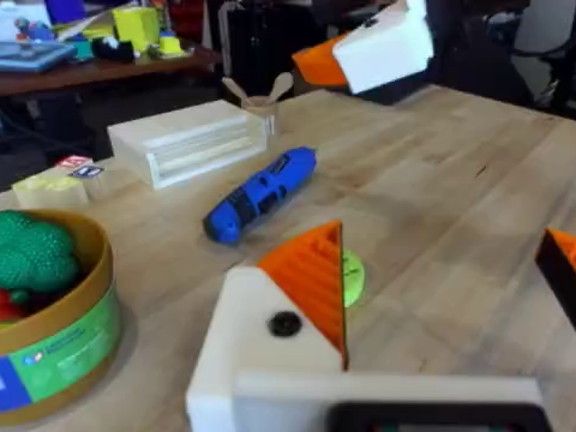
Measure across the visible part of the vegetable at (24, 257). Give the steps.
Real span ≈ 5.1 cm
Edges: (14, 289), (37, 221)
Apparent span = √((37 - 14)² + (289 - 221)²) = 72 px
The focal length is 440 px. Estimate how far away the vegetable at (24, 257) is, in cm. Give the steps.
Distance = focal length · real span / apparent span = 440 · 5.1 / 72 = 31.2 cm
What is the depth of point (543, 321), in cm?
41.8
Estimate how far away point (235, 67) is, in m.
2.86
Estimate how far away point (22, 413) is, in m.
0.29
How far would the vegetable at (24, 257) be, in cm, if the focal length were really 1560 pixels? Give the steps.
Distance = focal length · real span / apparent span = 1560 · 5.1 / 72 = 110.5 cm
